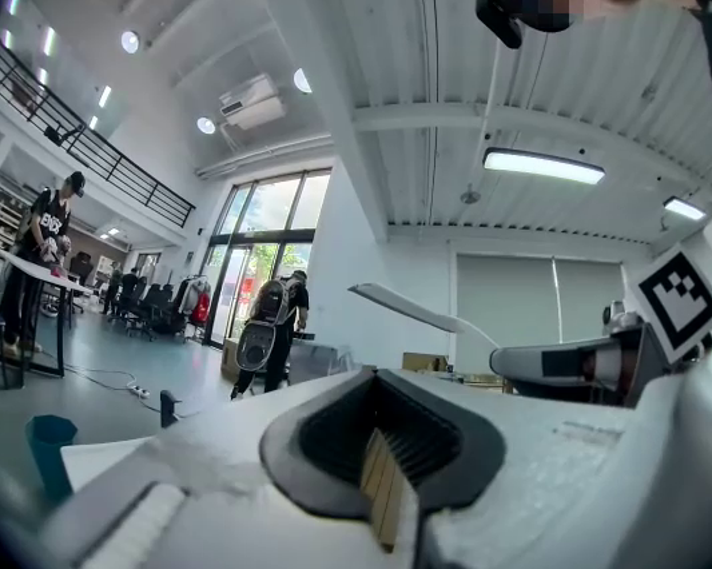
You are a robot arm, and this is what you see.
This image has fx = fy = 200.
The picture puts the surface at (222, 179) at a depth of 4.80 meters.
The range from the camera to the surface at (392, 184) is 2.10 meters.
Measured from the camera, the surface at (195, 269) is 4.27 meters away.
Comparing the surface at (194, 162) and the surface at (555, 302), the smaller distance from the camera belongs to the surface at (555, 302).
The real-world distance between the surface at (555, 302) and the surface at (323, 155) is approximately 5.14 meters.
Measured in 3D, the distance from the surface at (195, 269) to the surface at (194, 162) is 3.39 meters.
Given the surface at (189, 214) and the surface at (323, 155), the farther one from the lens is the surface at (189, 214).
